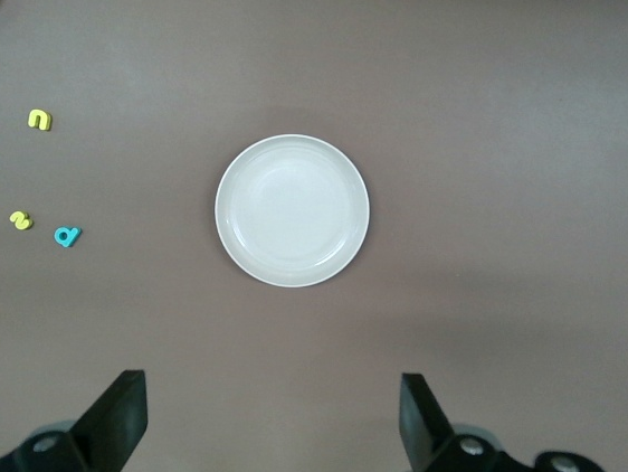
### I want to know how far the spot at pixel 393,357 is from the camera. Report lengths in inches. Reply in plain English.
The spot at pixel 393,357 lies at roughly 24.4 in from the camera.

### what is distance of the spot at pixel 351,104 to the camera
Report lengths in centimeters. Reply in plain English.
The camera sees the spot at pixel 351,104 at a depth of 55.7 cm.

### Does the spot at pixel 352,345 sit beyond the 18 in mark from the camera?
Yes.

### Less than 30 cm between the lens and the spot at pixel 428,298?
No.

